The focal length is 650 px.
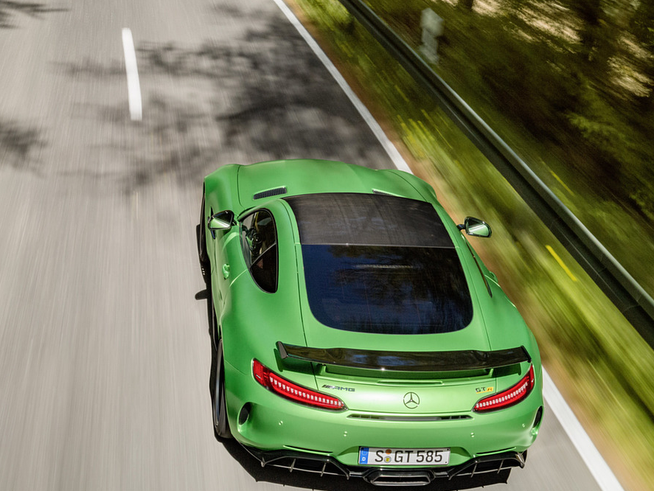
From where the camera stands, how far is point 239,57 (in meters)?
11.0

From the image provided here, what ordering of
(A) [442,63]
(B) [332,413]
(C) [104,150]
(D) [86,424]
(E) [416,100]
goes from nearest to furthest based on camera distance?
(B) [332,413], (D) [86,424], (C) [104,150], (E) [416,100], (A) [442,63]

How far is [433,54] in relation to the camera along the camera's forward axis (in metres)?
10.8

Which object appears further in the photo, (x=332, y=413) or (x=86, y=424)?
(x=86, y=424)

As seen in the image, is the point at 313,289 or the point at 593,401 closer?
the point at 313,289

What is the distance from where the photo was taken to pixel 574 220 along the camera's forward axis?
5829 millimetres

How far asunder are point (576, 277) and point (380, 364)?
10.9 ft

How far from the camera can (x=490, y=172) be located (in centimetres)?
803

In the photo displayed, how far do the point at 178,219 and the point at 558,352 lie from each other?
3880 millimetres

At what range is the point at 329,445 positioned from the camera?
3637mm

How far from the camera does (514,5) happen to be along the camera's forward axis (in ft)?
47.5

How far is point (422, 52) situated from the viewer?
10947 millimetres

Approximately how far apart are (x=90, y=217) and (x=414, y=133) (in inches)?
178

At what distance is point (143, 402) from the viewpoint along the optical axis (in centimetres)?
451

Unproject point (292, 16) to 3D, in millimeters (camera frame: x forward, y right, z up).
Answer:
(13179, -700, 4633)

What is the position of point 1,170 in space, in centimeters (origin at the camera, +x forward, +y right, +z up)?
(726, -363, 83)

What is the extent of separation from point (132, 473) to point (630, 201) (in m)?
7.42

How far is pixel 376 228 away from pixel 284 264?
711mm

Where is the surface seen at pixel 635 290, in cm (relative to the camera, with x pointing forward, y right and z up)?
(498, 239, -35)

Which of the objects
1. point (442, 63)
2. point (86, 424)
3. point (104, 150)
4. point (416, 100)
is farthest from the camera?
point (442, 63)

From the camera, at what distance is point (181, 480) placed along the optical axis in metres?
4.01

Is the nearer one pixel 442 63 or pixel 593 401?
pixel 593 401

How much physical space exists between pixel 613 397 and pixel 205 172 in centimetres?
495
